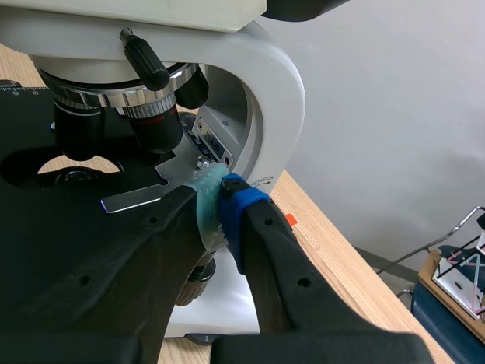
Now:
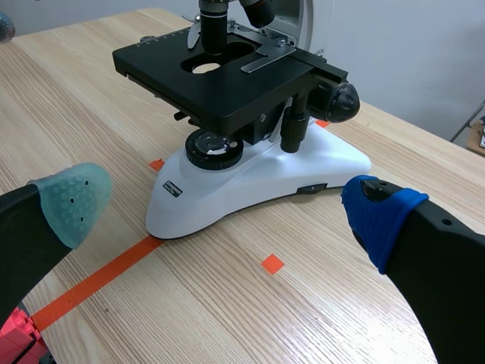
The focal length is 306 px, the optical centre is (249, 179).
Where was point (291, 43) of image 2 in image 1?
[227, 160]
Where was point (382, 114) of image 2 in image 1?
[339, 239]
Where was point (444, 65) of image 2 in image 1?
[422, 182]
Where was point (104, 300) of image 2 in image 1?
out of view
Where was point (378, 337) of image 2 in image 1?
out of view
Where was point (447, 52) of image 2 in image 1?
[428, 171]
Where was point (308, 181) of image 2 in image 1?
[202, 329]
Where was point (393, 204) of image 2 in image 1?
on the gripper
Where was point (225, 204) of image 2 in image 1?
hidden
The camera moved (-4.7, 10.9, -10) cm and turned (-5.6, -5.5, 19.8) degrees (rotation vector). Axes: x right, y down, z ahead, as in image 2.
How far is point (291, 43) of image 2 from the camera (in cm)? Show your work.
Same point in image 1: (227, 160)
Lens distortion: small
With the camera's turn undone = (227, 160) rotated by (5.6, 5.5, -19.8) degrees = (245, 134)
Shift in y = 134 − 43 = 91 px
Pixels from centre = 134 − 179 = -45 px
Depth = (focal length × move down − pixels from centre × move ahead) / shift = (306 × 10.9 − (-45) × (-10)) / 91 = (3335.4 − 450) / 91 = 2885.4 / 91 = 31.7 cm
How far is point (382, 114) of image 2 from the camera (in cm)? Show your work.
Same point in image 1: (339, 239)
Lens distortion: small
With the camera's turn undone = (339, 239) rotated by (5.6, 5.5, -19.8) degrees = (381, 171)
Shift in y = 171 − 114 = 57 px
Pixels from centre = 171 − 179 = -8 px
Depth = (focal length × move down − pixels from centre × move ahead) / shift = (306 × 10.9 − (-8) × (-10)) / 57 = (3335.4 − 80) / 57 = 3255.4 / 57 = 57.1 cm
